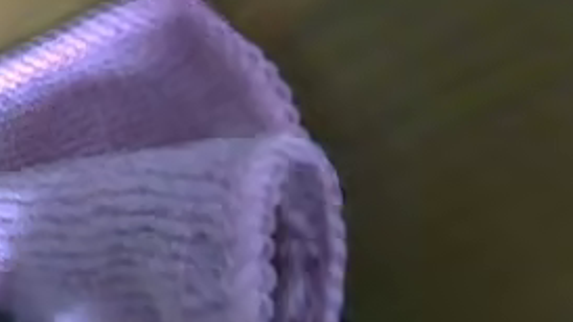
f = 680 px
depth from camera for point (408,34)
Answer: 3.6 inches
Report the depth value at point (205,195).
Answer: 3.3 inches
the depth at point (285,128)?
Answer: 3.7 inches
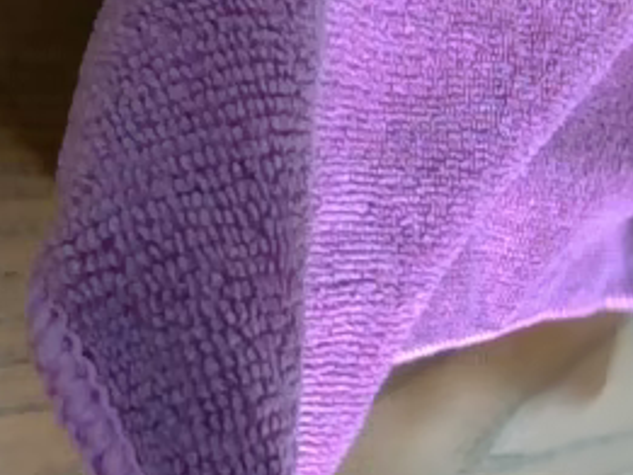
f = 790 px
depth from camera for point (522,420)
Answer: 10.7 inches
Report the depth value at point (554,127).
Answer: 8.0 inches
the depth at point (146,253)?
Answer: 3.1 inches
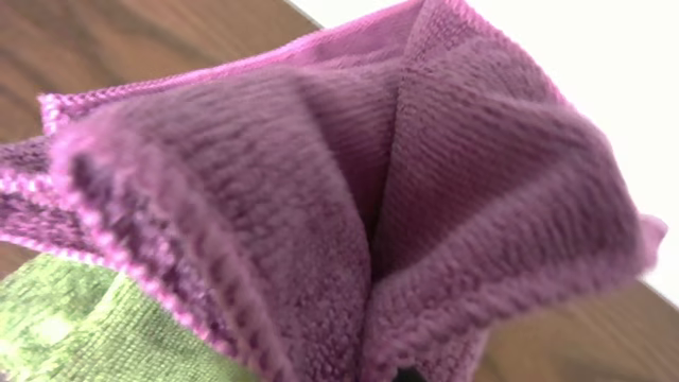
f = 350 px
depth from camera for point (302,18)
Answer: 9.6 inches
Report the depth value at point (40,59).
Answer: 7.1 inches
the depth at point (123,64)?
Answer: 7.5 inches
